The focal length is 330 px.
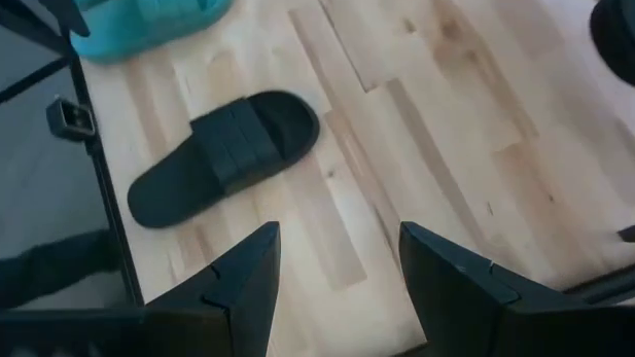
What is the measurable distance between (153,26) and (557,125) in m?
0.502

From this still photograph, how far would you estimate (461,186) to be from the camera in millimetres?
365

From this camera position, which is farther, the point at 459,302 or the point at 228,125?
the point at 228,125

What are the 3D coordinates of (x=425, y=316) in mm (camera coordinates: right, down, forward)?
(29, 37, 90)

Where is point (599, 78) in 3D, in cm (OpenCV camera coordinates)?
(29.9, -10.6, 35.2)

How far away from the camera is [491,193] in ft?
1.173

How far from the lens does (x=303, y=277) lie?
1.266 ft

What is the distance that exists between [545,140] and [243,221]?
0.352 m

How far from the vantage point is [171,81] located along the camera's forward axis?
47.0 cm

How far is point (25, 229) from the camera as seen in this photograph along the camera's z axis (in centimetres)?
48.5

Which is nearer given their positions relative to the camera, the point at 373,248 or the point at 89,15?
the point at 373,248

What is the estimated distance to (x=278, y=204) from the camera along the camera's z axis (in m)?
0.407

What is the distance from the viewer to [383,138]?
392 mm

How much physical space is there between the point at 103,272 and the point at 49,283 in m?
0.090

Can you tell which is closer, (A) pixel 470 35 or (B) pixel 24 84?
(A) pixel 470 35

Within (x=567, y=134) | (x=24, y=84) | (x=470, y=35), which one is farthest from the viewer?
(x=24, y=84)

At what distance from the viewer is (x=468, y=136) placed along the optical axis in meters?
0.372

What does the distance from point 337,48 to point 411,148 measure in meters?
0.159

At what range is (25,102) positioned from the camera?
52.7 cm

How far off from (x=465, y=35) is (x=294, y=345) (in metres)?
0.408

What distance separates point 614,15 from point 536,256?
0.754ft

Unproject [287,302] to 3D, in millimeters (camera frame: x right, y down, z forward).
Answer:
(-34, 143, 385)

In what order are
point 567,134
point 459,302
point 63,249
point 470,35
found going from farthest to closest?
point 63,249
point 470,35
point 567,134
point 459,302
